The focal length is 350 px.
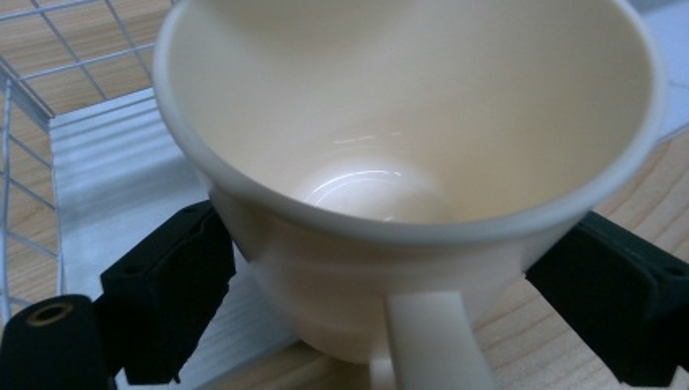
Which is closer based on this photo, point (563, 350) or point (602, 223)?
point (602, 223)

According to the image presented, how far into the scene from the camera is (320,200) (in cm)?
12.9

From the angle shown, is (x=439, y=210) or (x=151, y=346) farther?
(x=439, y=210)

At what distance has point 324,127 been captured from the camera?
120 millimetres

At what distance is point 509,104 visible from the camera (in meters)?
0.092

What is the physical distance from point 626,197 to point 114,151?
0.796ft

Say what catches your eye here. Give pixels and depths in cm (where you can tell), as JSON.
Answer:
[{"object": "cream cup", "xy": [407, 106], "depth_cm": 11.6}, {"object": "handle", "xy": [434, 340]}]

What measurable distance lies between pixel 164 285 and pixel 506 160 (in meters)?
0.087

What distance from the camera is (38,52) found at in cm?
22.8

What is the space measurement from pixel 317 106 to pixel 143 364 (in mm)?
81

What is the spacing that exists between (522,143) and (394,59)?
43mm

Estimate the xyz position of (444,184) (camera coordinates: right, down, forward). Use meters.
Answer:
(0.036, -0.004, 0.126)

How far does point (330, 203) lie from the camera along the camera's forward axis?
12.8cm

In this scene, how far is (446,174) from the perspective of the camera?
0.124 meters

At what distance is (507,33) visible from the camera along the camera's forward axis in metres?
0.086

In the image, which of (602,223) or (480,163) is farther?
(480,163)

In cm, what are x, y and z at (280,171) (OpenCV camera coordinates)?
(-2.1, -0.8, 11.5)

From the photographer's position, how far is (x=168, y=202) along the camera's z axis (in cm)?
14.8
